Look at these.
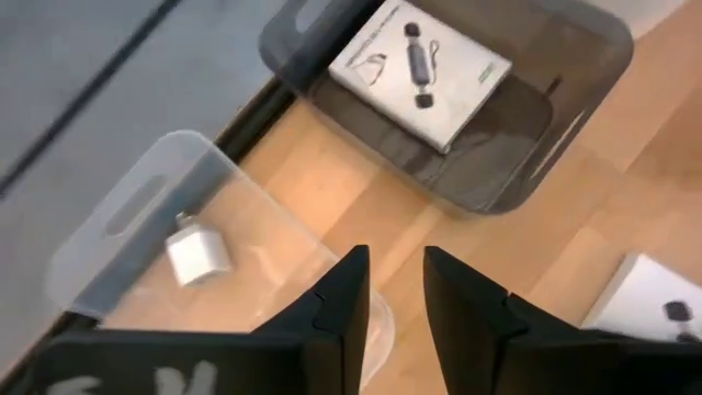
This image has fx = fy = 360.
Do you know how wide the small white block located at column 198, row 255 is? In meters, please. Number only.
0.040

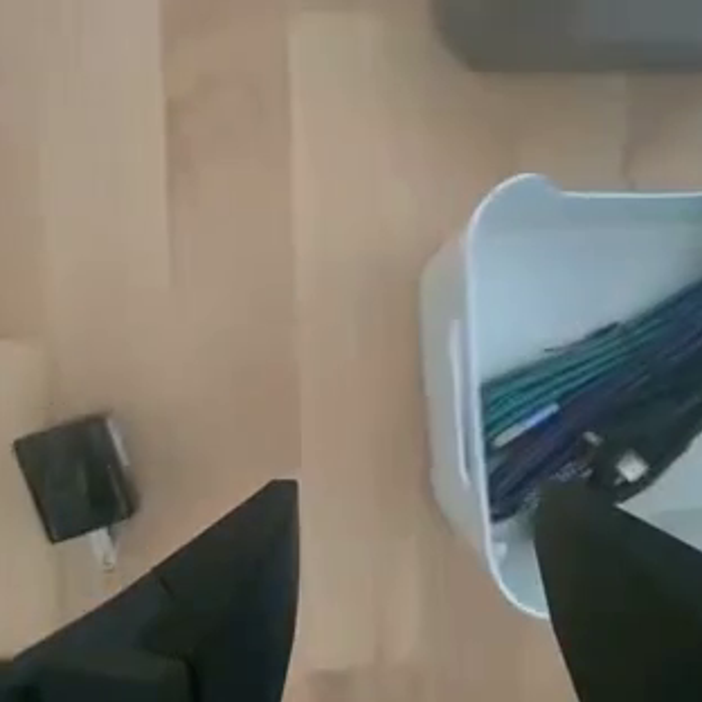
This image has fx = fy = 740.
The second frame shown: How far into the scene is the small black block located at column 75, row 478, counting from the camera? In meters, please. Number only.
0.245

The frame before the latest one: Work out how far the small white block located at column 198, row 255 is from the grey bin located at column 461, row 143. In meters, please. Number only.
0.213

